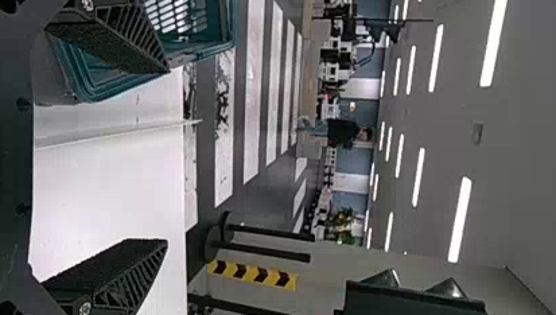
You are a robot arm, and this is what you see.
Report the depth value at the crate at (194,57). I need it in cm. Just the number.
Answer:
34.5
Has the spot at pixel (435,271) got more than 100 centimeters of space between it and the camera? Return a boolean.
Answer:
true
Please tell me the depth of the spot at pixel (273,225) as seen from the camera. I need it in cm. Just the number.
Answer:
515.2
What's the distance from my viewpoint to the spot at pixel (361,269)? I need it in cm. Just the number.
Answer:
262.2
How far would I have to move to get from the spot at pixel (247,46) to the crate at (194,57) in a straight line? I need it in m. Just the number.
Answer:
2.877
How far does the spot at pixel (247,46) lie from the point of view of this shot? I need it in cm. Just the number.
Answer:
301.9
